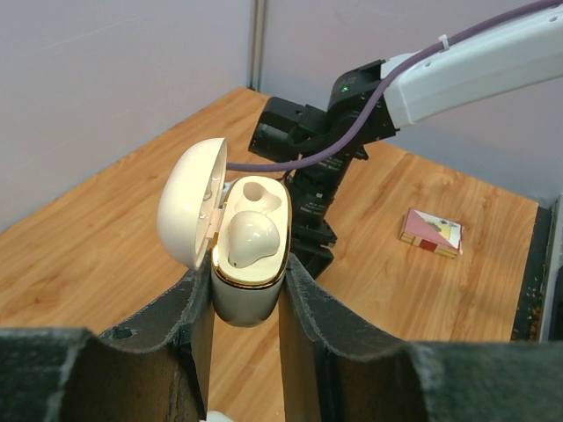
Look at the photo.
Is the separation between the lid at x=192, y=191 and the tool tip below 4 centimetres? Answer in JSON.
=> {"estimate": false}
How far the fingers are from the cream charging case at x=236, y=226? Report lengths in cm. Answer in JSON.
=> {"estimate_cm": 4.2}
